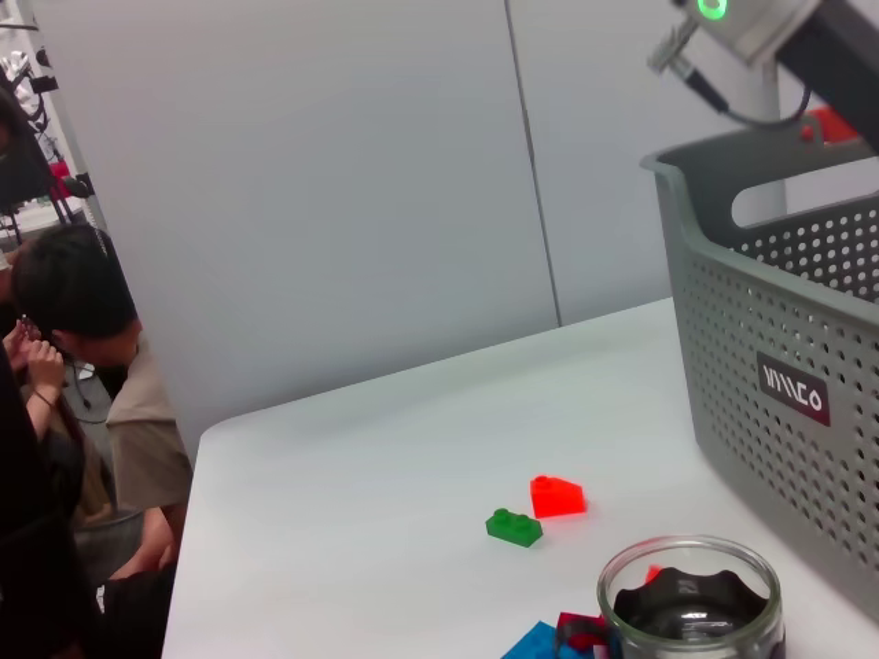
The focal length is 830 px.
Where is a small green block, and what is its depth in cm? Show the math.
Position in the image: (511, 527)
Edge pixels: (490, 520), (539, 535)
Apparent size = sqrt((539 - 490)**2 + (535 - 520)**2) = 51 px
True size ~ 3.3 cm
Depth = focal length * true size / apparent size = 830 * 3.3 / 51 = 53.7 cm
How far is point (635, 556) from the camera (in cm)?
39.7
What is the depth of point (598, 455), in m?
0.583
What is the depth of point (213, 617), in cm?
50.0
